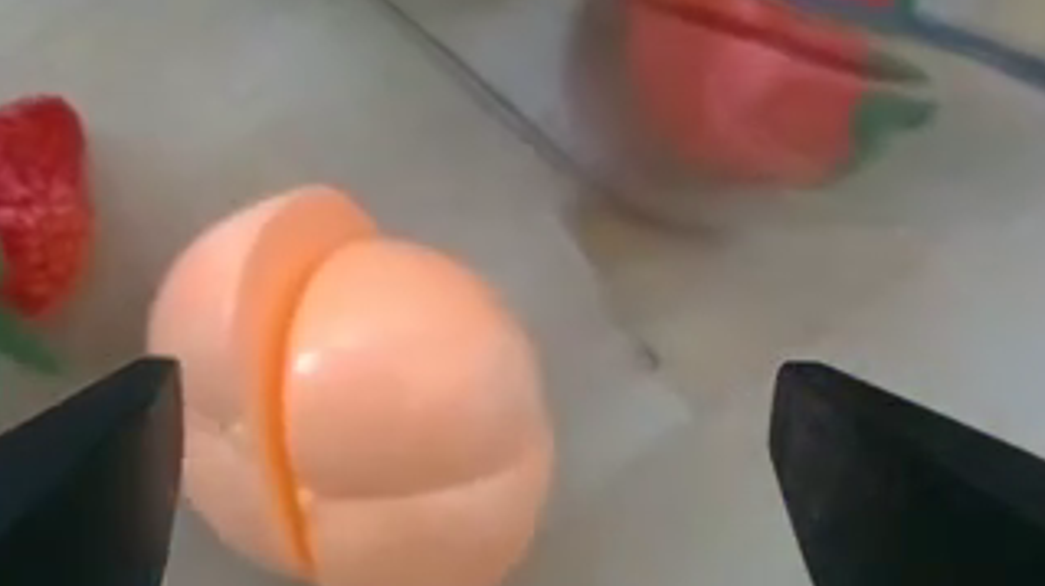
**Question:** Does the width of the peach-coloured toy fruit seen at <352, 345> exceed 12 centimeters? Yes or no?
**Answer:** No.

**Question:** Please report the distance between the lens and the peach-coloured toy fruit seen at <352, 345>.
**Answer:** 13.7 centimeters.

